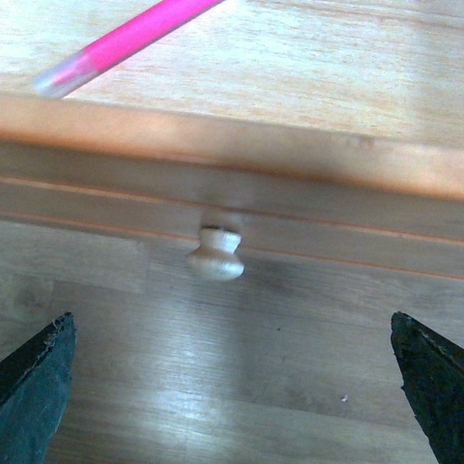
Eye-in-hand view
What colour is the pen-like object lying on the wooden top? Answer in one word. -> Pink
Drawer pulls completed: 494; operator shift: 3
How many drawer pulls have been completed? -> 494 drawer pulls
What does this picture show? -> A close view of a wooden piece of furniture with a small round knob on its front, a bright pink pen-like object lying on top, and dark gripper fingers at the lower left and right edges.
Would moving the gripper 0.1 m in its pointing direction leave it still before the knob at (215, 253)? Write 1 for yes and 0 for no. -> 0
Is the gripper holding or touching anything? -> No, its fingers are open with nothing between them.
